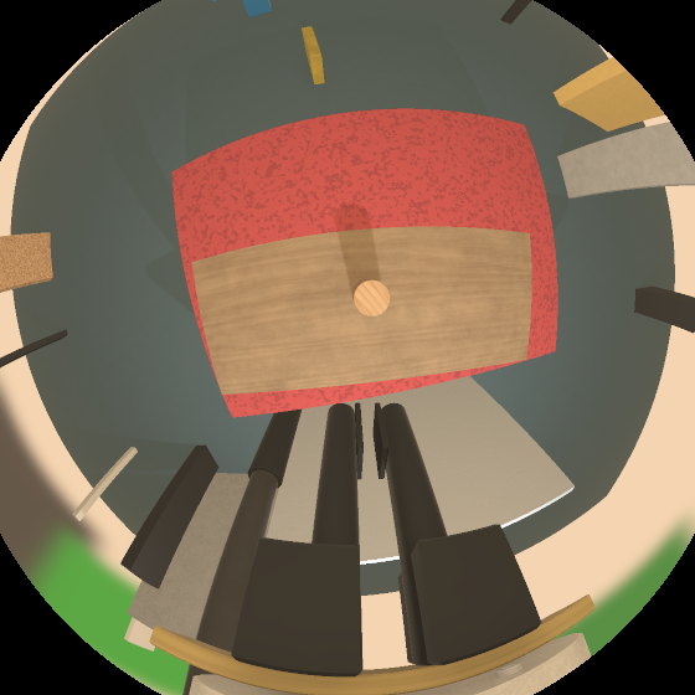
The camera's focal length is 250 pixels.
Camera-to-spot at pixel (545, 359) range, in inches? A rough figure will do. About 49 inches.
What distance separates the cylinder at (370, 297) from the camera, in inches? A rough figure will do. About 13 inches.
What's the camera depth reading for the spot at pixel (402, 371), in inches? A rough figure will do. About 18 inches.
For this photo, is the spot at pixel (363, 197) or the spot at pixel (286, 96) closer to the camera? The spot at pixel (363, 197).
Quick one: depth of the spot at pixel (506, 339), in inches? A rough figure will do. About 17 inches.
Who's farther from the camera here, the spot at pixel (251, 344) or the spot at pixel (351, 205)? The spot at pixel (251, 344).
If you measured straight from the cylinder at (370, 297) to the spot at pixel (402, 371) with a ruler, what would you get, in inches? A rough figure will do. About 7 inches.
